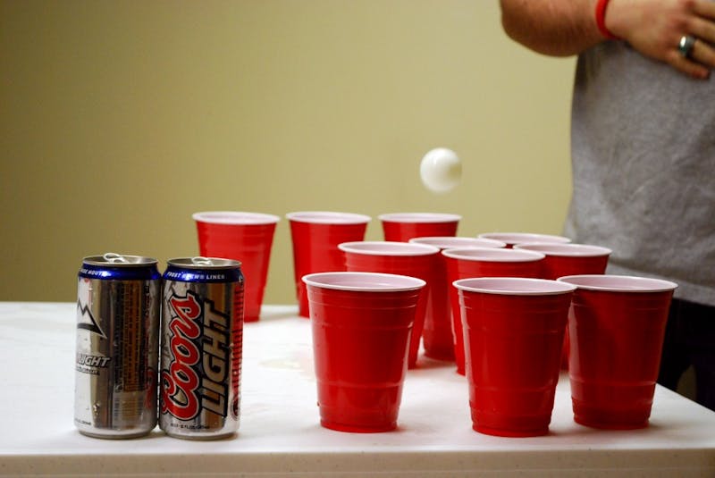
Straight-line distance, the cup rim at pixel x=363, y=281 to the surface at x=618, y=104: 52 centimetres.
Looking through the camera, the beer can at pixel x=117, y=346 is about 90 centimetres away.
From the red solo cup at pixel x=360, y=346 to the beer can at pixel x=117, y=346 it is 17 centimetres.
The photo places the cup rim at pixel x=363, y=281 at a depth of 102 centimetres.
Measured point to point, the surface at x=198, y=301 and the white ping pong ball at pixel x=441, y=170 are 58 centimetres apart.
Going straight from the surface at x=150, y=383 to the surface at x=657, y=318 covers 37 centimetres.
